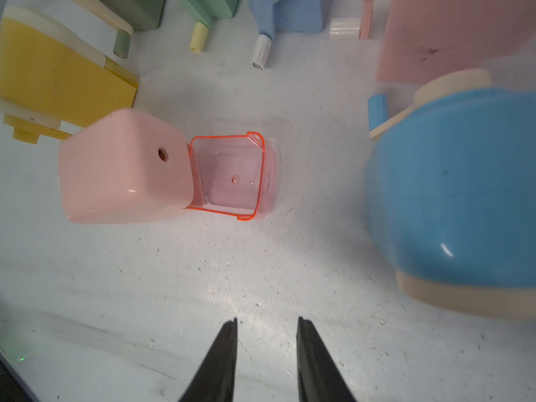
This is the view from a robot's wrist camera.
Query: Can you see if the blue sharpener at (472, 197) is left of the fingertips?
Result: no
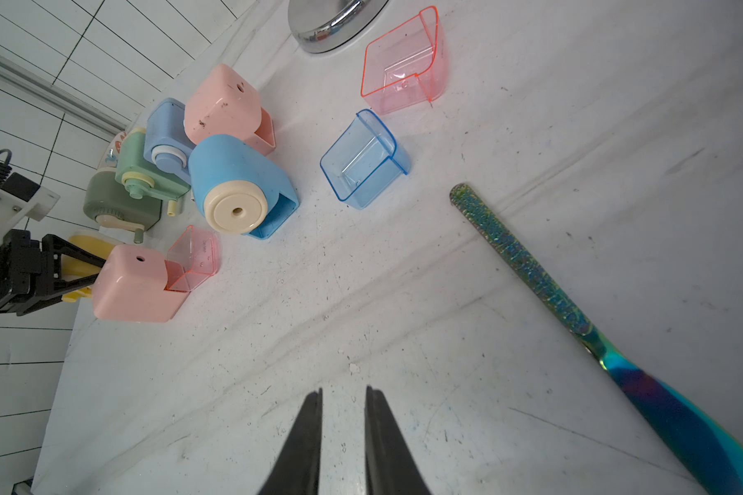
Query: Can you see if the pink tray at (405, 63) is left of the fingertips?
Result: no
